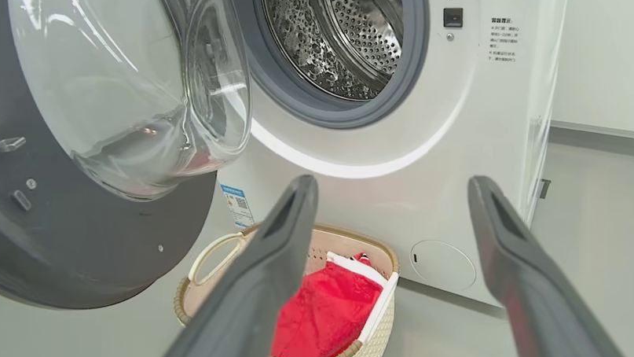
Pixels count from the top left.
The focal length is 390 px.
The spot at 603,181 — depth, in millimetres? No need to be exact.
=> The spot at 603,181 sits about 836 millimetres away.
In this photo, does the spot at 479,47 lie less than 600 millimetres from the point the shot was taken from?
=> Yes.
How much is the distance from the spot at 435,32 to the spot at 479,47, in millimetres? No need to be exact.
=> Roughly 59 millimetres in a straight line.
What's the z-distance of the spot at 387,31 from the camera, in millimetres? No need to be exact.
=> 821 millimetres.
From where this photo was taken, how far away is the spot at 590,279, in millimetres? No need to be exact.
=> About 615 millimetres.
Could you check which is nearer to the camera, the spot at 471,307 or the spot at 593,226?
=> The closer one is the spot at 471,307.
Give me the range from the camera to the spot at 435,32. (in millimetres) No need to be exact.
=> It's roughly 429 millimetres from the lens.
